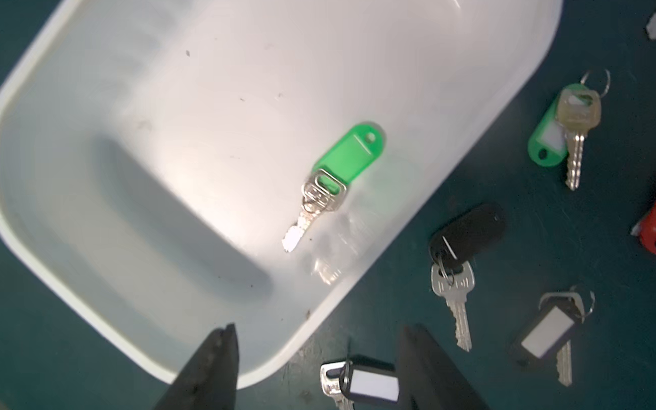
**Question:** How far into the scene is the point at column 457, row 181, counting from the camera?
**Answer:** 0.208 meters.

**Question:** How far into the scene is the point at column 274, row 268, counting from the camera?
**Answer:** 0.212 meters.

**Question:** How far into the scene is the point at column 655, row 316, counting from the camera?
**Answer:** 0.217 meters.

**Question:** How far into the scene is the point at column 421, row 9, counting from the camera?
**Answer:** 0.192 meters.

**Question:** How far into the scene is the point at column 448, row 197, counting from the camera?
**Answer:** 0.209 meters.

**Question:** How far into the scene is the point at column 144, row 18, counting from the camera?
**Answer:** 0.173 meters.

